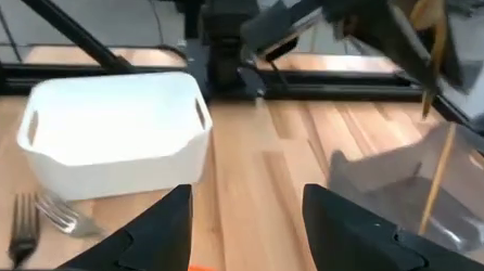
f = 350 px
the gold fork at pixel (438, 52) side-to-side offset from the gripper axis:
121 mm to the right.
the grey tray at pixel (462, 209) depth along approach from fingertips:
260 mm.
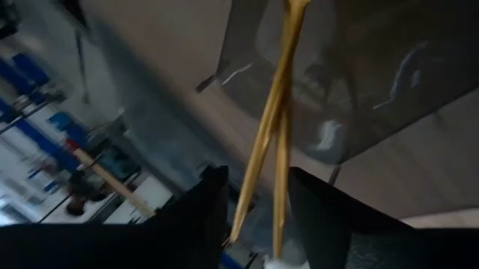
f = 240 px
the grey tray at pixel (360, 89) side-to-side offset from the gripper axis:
55 mm to the right.
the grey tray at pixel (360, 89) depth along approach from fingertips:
37 mm.
